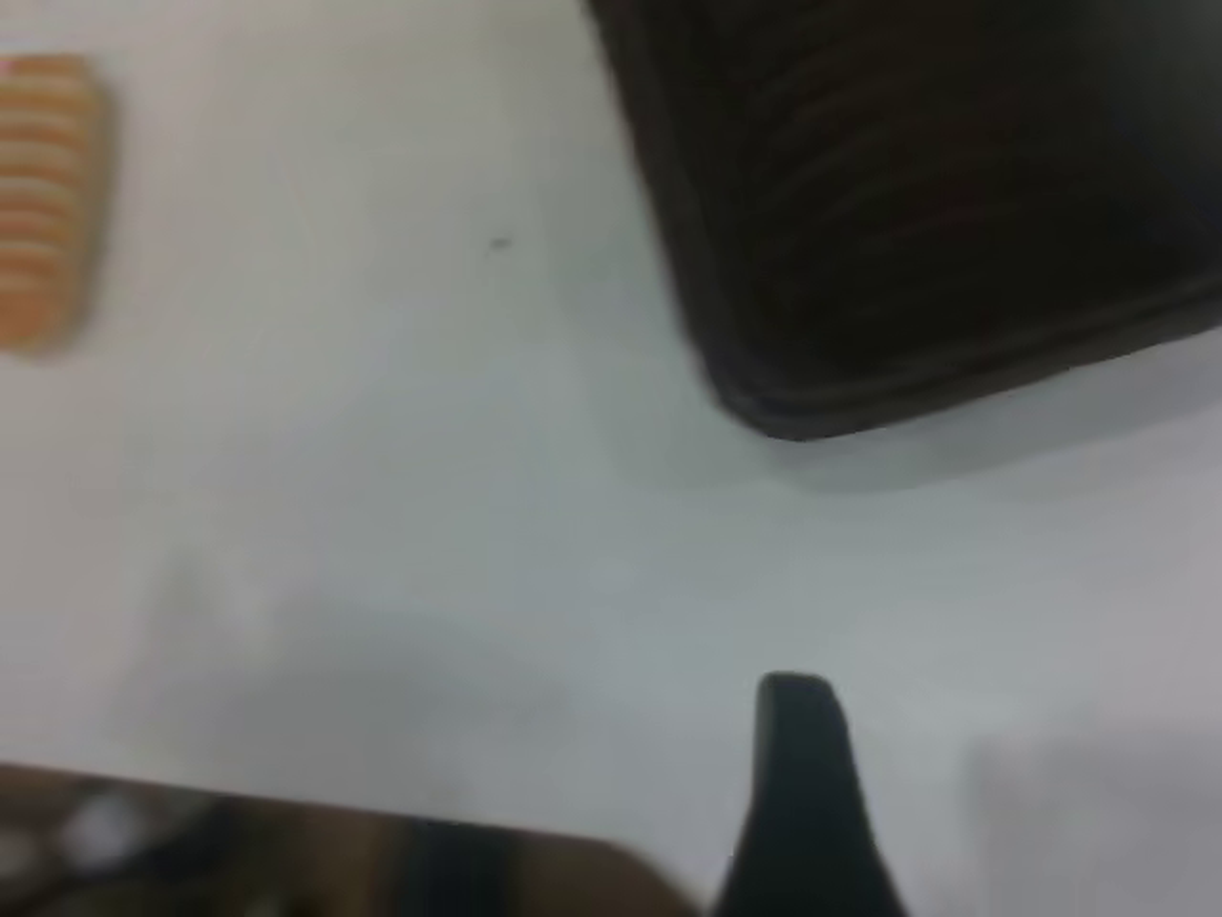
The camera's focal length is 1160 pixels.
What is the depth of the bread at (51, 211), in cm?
56.8
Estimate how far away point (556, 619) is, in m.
0.46
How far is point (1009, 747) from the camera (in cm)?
39.8
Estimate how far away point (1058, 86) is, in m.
0.44
